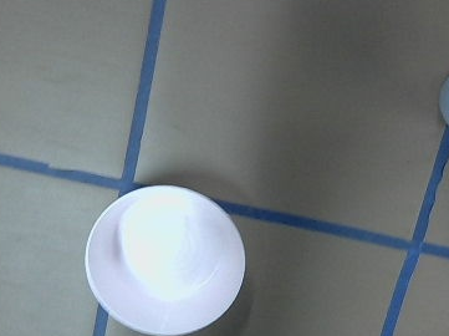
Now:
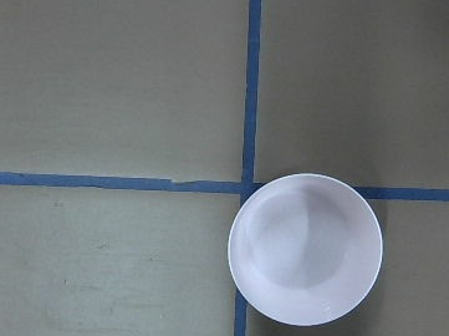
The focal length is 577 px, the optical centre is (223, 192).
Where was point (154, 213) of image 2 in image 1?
[28, 194]
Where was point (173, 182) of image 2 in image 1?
[51, 166]
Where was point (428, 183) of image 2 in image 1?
[311, 213]
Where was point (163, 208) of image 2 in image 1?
[38, 191]
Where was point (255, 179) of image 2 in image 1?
[136, 179]
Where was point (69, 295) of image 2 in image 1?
out of view
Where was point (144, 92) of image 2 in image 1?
[32, 69]
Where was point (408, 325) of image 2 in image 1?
out of view
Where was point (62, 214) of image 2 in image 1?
out of view
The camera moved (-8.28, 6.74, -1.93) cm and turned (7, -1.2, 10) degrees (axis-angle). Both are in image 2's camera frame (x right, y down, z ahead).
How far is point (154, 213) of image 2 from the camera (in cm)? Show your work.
Same point in image 1: (28, 194)
Lens distortion: small
Corrected for the turn = (28, 194) rotated by (-7, 1.2, -10) degrees = (49, 297)
Shift in x = 49 - 154 = -105 px
Pixels from centre = 49 - 223 = -174 px
Depth = (focal length * move right - pixels from centre * move ahead) / shift = (577 * (-8.28) - (-174) * (-1.93)) / (-105) = (-4777.56 - 335.82) / (-105) = -5113.38 / (-105) = 48.7 cm
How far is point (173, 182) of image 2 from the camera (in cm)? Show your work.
Same point in image 1: (51, 166)
Lens distortion: small
Corrected for the turn = (51, 166) rotated by (-7, 1.2, -10) degrees = (67, 265)
Shift in x = 67 - 173 = -106 px
Pixels from centre = 67 - 223 = -156 px
Depth = (focal length * move right - pixels from centre * move ahead) / shift = (577 * (-8.28) - (-156) * (-1.93)) / (-106) = (-4777.56 - 301.08) / (-106) = -5078.64 / (-106) = 47.9 cm
